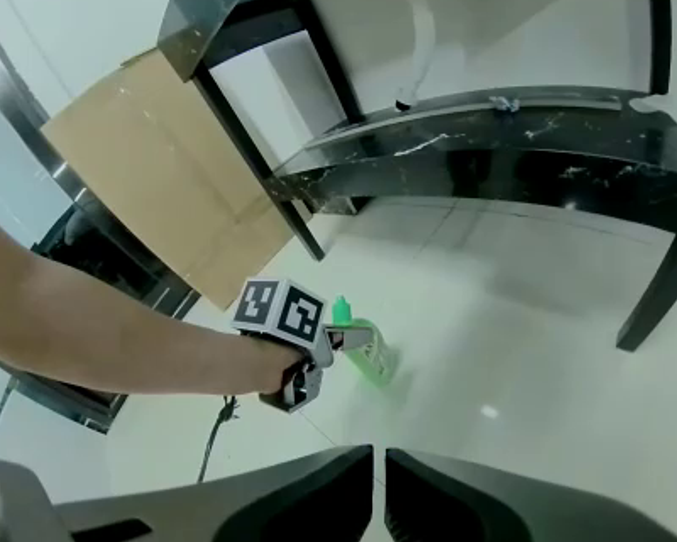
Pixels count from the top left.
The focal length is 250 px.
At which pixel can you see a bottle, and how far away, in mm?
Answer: (371, 359), 427 mm
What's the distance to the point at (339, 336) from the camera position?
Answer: 337 mm
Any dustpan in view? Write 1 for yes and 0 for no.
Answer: 0
